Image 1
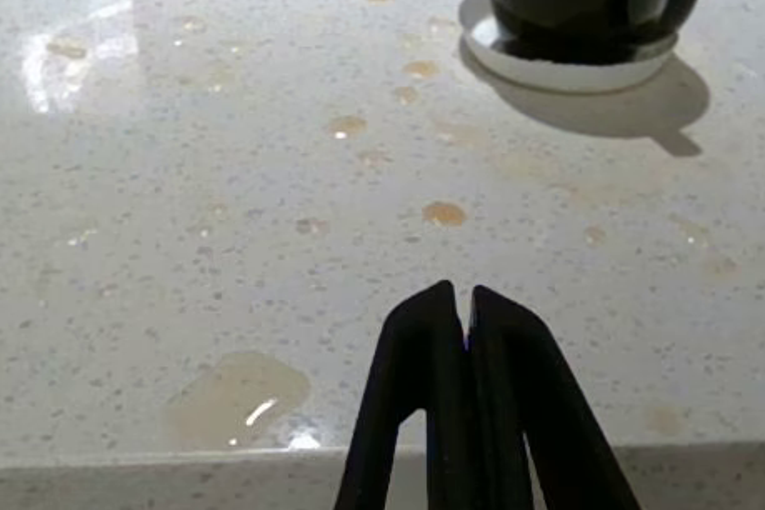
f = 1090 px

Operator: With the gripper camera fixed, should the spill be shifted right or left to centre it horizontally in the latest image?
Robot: right
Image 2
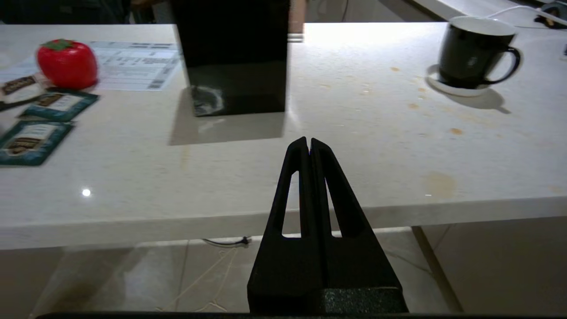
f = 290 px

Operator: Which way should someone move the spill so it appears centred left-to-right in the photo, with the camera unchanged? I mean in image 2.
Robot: left
